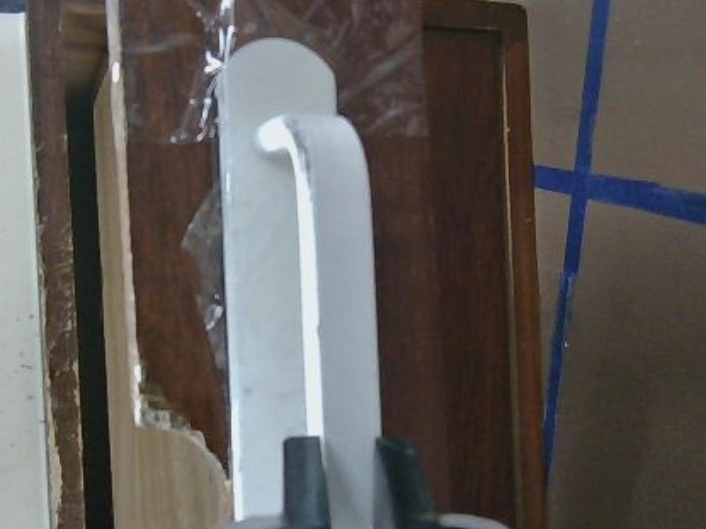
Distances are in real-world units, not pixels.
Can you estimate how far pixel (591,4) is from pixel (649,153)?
approximately 2.7 in
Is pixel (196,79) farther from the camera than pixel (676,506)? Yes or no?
no
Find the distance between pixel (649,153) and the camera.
approximately 11.5 in
